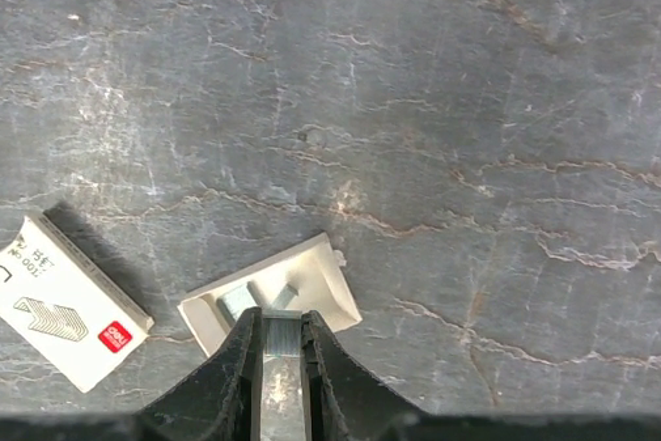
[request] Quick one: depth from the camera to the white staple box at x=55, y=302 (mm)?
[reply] about 161 millimeters
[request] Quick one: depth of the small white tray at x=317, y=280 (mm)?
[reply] about 178 millimeters
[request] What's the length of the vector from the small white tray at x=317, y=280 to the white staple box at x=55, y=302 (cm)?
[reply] about 8.5 centimeters
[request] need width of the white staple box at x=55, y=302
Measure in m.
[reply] about 0.032 meters
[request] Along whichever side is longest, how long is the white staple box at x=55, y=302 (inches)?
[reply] about 2.0 inches
